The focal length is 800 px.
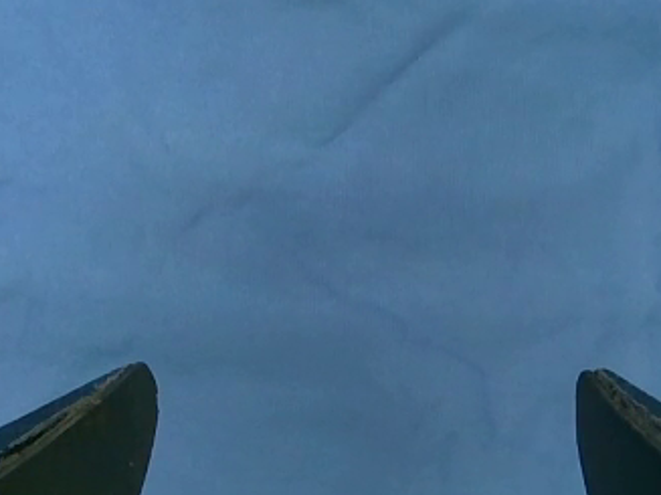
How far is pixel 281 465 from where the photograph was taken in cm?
28.4

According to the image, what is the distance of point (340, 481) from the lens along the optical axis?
288 millimetres

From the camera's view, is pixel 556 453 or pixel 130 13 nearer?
pixel 130 13

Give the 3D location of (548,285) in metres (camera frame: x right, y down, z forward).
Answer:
(0.081, 0.014, 0.289)

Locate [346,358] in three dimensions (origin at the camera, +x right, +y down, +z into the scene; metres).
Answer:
(0.006, 0.040, 0.282)

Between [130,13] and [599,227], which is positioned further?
[599,227]

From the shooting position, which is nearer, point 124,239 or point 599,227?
point 124,239

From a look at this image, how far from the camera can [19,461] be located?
98 millimetres

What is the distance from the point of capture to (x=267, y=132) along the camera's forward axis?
26.9 centimetres

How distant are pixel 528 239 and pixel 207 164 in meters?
0.116

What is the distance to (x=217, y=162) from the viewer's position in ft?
0.879

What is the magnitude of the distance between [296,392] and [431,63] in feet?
0.405

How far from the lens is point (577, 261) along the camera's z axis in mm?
289

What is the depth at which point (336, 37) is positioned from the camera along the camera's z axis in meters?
0.267

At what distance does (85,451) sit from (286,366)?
6.45 inches

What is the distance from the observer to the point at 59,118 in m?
0.260

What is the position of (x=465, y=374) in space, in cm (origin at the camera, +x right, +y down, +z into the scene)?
(5.0, 4.7, 28.9)

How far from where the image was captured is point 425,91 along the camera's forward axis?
0.274 metres

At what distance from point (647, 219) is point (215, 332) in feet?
0.538

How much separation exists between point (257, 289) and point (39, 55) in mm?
100
